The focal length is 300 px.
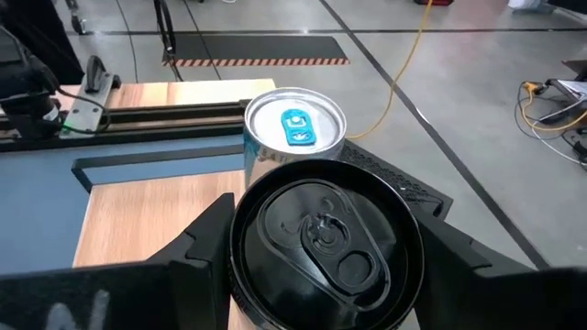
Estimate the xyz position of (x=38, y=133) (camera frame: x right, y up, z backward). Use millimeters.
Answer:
(-398, 53, -453)

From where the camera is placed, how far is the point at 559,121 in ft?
7.254

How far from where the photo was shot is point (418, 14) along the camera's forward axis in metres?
3.496

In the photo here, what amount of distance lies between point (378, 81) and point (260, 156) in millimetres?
2456

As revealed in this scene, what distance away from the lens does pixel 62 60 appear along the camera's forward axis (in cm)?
79.3

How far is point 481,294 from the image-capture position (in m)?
0.060

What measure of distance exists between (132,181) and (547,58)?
404.2 cm

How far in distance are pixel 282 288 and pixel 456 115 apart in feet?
8.057

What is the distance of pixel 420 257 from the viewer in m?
0.081

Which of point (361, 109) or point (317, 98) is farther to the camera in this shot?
point (361, 109)

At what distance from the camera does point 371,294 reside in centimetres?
7.6

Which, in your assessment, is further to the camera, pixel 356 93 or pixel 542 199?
pixel 356 93

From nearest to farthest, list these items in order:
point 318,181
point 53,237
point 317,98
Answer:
1. point 318,181
2. point 317,98
3. point 53,237

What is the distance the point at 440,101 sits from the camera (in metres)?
2.292

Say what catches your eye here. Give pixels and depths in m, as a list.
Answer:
- black-topped can [326,243]: 0.081 m

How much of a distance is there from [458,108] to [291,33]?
162.5 cm

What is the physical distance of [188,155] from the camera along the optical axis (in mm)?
275

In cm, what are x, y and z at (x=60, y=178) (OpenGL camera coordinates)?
(-35.5, -1.6, -44.0)
